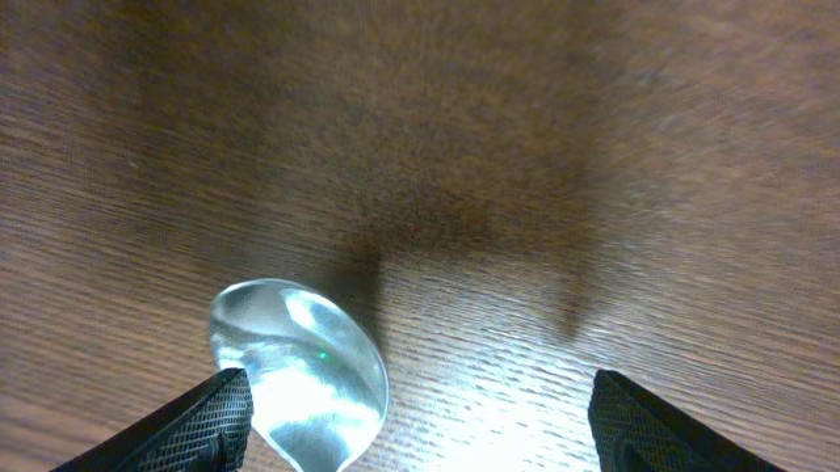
my fingertips and the spoon at [284, 336], less than 1 inch apart? Format: JSON
Answer: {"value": false}
